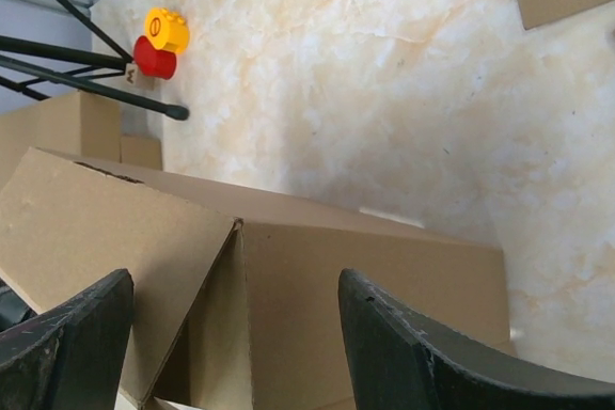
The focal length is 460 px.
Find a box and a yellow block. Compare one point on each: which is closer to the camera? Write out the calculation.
Box: pixel (233, 252), depth ~ 14.8 cm
Yellow block: pixel (167, 34), depth ~ 56.7 cm
Depths: 14.8 < 56.7
Answer: box
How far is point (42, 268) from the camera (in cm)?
20.4
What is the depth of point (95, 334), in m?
0.109
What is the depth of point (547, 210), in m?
0.302
